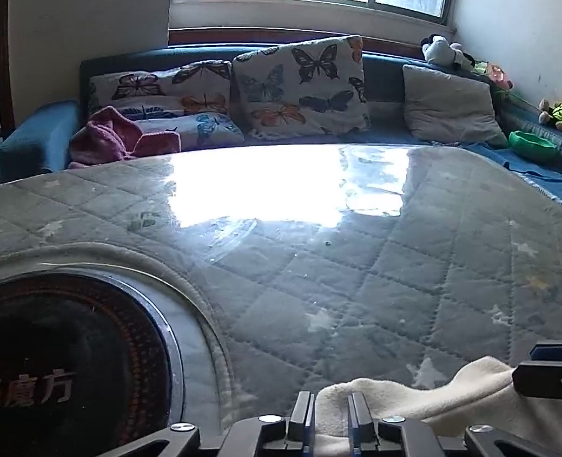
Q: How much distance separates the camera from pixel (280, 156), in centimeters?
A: 49.4 cm or so.
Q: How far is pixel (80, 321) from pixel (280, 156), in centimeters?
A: 32.4 cm
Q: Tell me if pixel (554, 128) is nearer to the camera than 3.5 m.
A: yes
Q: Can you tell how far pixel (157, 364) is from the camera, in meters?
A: Around 0.210 m.
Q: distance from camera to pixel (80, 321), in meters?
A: Maybe 0.235 m.
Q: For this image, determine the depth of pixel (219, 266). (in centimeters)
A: Somewhere near 28.7 cm.
